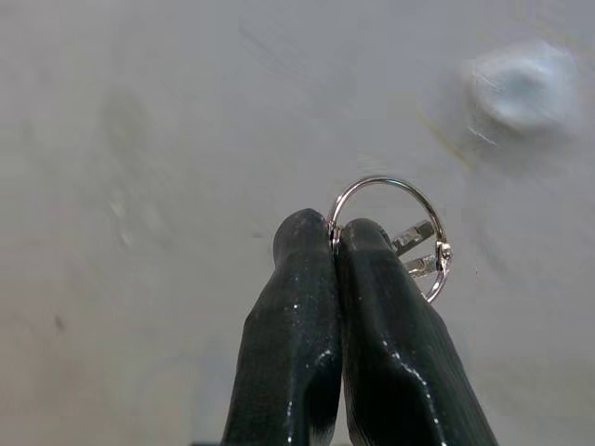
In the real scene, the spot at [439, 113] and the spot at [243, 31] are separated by 148mm, point to point.
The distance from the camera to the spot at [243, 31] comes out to 262mm.
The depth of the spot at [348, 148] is 238mm.
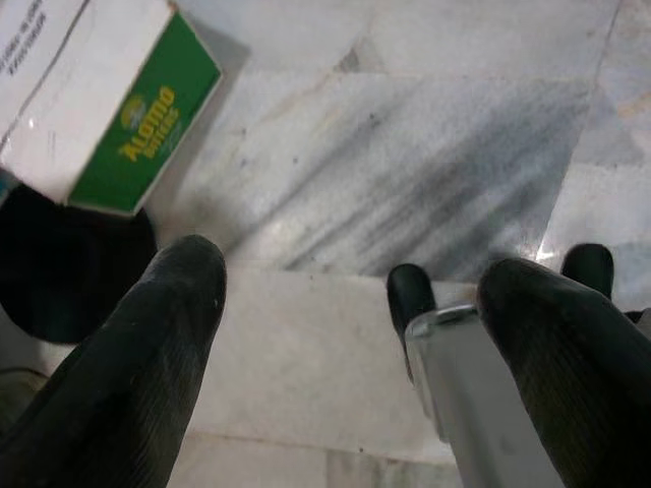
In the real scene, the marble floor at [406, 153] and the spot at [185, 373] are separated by 610mm, point to point.
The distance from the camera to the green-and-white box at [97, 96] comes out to 491mm.
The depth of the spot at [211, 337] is 90mm.
